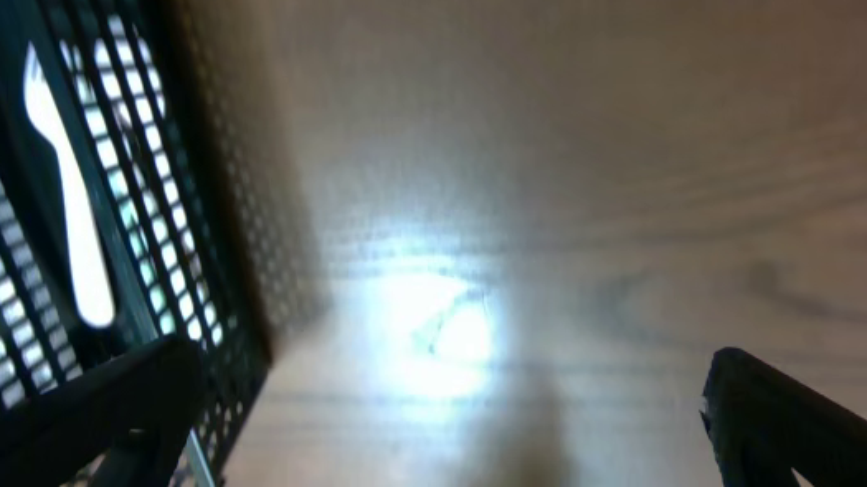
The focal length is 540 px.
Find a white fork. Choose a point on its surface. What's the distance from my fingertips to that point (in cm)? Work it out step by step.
Where the fingertips would meet: pixel (448, 384), depth ≈ 9.5 cm
White fork: pixel (93, 291), depth ≈ 29.3 cm
Ahead = object depth - fingertip depth = 29.3 - 9.5 = 19.8 cm
Right of the fingertips ≈ -19.6 cm
Down from the fingertips ≈ 2.3 cm
Straight-line distance = sqrt(ahead^2 + right^2 + down^2) = sqrt(19.8^2 + (-19.6)^2 + 2.3^2) = 28.0 cm
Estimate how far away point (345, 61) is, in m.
0.250
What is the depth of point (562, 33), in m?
0.234
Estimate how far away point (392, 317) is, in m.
0.286
